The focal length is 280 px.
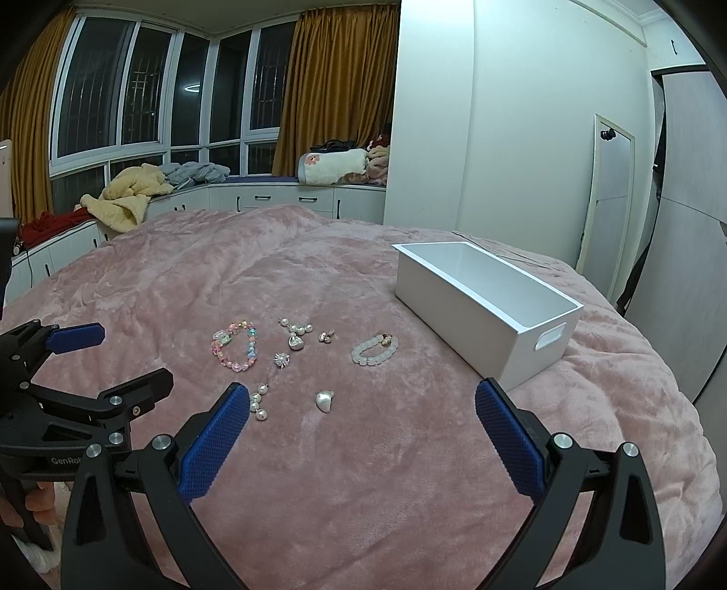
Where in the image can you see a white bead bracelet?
(374,351)

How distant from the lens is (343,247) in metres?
0.675

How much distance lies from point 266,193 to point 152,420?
73.89 inches

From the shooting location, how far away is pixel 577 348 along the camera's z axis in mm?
367

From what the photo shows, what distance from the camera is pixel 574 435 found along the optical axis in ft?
0.742

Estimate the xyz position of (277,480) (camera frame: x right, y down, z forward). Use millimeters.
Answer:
(-75, 157, 200)

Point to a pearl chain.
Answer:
(264,388)

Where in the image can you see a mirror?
[607, 200]

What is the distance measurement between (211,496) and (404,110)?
1496mm

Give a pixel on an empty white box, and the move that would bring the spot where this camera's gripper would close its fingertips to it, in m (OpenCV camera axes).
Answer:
(486, 304), offset (0.143, -0.033, 0.175)

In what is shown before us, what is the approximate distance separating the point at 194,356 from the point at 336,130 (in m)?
2.242

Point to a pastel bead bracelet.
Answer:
(234, 345)

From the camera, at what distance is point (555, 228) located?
128.9 centimetres

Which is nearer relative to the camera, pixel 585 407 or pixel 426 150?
pixel 585 407

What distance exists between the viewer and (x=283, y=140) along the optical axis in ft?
6.635

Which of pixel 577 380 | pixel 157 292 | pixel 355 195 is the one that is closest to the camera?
pixel 577 380

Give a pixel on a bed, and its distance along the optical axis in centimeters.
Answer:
(409, 477), 21.7 centimeters

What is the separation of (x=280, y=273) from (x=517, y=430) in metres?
0.492

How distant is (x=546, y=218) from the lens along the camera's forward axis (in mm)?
1277

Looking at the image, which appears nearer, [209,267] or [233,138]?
[209,267]

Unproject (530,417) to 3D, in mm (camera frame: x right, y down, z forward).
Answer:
(55, 39, 75)

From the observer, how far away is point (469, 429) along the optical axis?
0.854 ft

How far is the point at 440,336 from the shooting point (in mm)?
409
